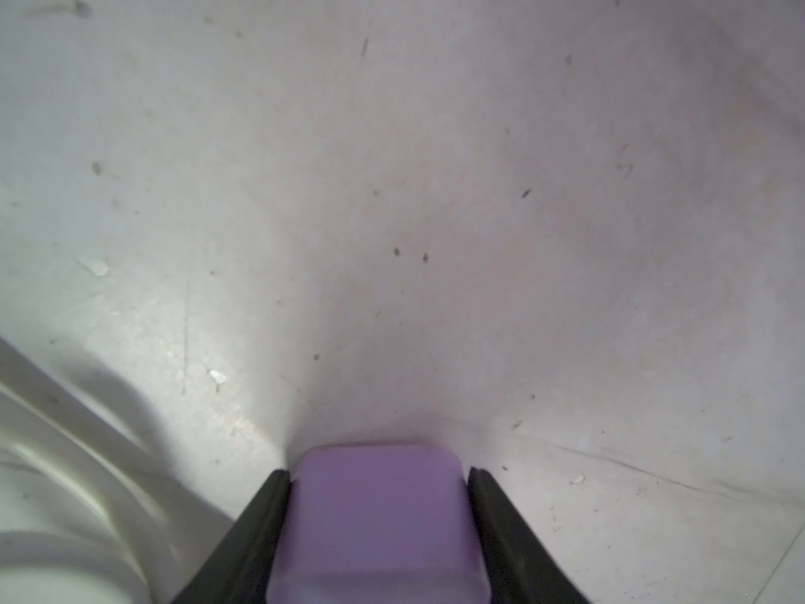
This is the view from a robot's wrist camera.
What's the distance from the claw tips to the purple block?
~0.8 inches
